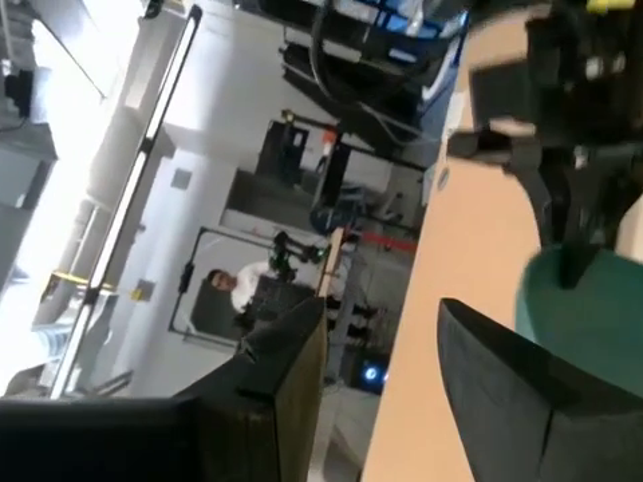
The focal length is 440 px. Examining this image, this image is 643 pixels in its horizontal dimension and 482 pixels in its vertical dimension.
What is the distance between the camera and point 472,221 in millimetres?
1007

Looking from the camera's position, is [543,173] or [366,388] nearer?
[543,173]

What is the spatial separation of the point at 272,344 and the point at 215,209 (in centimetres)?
438.7

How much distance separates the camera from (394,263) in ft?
11.589

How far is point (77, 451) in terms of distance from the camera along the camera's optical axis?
1.46 inches

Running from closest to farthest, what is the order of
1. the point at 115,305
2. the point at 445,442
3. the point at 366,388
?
the point at 445,442 → the point at 366,388 → the point at 115,305

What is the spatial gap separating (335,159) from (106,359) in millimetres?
2963

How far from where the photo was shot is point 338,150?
3247 millimetres

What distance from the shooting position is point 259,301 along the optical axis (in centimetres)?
311.7

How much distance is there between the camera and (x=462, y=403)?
9.1cm

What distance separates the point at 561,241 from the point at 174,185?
437.3 centimetres

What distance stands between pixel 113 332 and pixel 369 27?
12.148 ft

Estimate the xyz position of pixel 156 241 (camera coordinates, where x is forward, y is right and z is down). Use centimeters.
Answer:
(429.6, -160.3, 0.8)

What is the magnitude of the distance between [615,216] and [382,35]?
77.74 inches

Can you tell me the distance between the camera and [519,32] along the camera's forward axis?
3.567 feet

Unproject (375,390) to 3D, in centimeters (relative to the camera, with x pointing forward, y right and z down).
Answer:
(272.1, 34.6, 94.8)

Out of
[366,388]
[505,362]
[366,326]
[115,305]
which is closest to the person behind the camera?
[505,362]

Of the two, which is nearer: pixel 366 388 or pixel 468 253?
pixel 468 253

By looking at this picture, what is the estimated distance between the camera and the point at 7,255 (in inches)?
98.80

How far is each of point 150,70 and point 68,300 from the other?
2061 mm

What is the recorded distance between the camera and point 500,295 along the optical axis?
0.782m

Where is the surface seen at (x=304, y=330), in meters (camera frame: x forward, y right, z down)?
(0.086, -0.003, 0.018)
